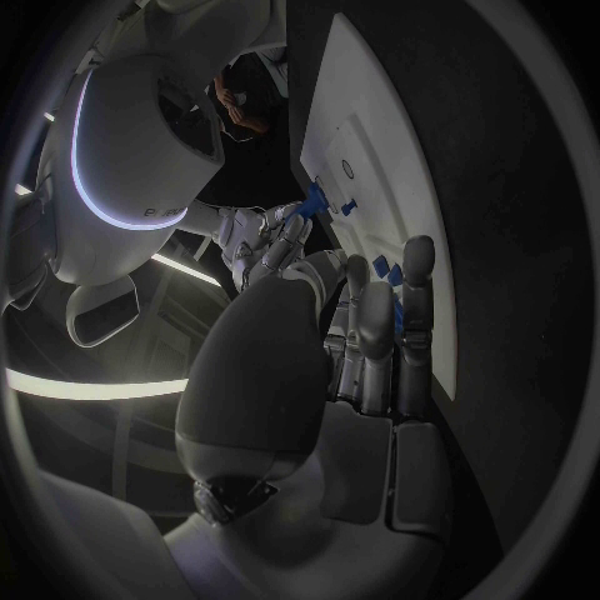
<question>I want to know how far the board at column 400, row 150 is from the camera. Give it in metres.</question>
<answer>0.086 m</answer>
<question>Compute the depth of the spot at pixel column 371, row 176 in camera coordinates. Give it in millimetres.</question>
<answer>125 mm</answer>
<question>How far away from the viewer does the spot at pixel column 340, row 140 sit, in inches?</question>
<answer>5.2 in</answer>
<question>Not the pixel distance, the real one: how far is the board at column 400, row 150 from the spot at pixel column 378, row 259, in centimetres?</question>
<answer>13.0 cm</answer>
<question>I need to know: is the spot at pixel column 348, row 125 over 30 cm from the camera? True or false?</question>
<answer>False</answer>
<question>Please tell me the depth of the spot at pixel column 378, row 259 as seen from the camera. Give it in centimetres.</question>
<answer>20.6 cm</answer>
